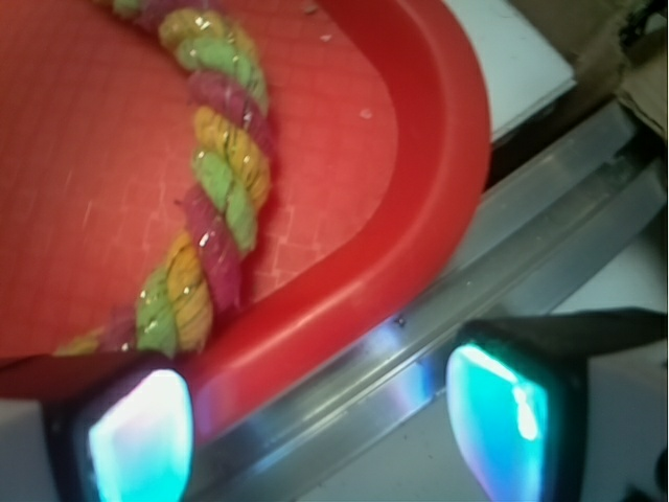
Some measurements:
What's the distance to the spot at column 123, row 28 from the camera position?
0.121 meters
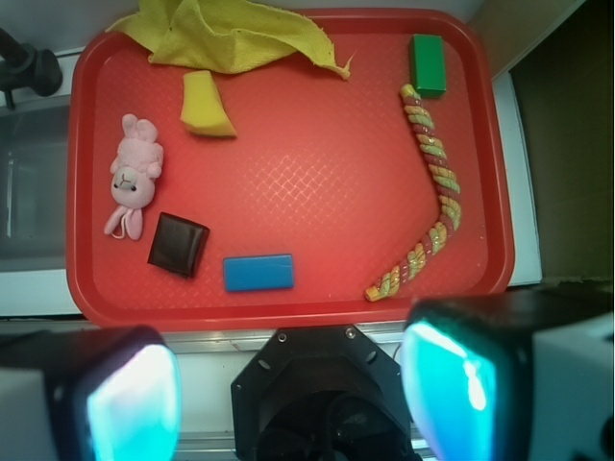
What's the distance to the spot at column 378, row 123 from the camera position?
0.320 meters
